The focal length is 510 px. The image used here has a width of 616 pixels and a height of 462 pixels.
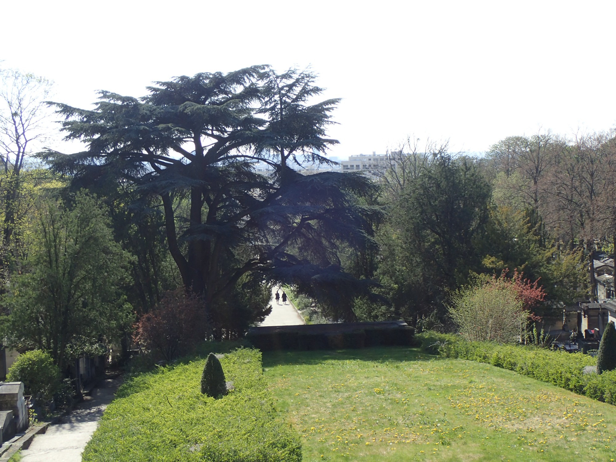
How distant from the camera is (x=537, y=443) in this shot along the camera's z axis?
791 cm

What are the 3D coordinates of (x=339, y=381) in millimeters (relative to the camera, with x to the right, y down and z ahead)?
(794, 3831, 12938)

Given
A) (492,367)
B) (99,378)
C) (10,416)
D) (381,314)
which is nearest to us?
(10,416)

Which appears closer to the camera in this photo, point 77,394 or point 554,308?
point 77,394

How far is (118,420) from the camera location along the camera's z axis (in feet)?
25.1

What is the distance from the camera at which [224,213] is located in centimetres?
2297

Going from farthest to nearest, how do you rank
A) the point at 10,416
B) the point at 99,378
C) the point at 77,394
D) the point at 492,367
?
1. the point at 99,378
2. the point at 77,394
3. the point at 492,367
4. the point at 10,416

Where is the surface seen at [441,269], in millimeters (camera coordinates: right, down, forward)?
(6888, 2015, 26328)

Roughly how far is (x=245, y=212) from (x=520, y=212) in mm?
13928

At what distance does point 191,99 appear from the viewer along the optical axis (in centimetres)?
2364

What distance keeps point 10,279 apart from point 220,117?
1040 cm

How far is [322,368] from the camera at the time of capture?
1526 centimetres

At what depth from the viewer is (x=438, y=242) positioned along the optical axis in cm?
2686

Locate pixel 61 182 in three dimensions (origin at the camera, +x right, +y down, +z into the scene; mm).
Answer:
(-12264, -2401, 25359)

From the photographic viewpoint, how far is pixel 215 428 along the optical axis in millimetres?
6762

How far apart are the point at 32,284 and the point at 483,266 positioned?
60.8 ft

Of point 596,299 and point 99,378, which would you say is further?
point 596,299

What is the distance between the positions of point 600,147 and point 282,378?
32824 millimetres

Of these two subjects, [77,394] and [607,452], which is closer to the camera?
[607,452]

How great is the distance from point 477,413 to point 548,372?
359 cm

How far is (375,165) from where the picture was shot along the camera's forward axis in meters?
50.7

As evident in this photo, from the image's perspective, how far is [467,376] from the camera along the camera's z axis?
13.0m

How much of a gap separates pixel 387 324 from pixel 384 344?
4.05 feet
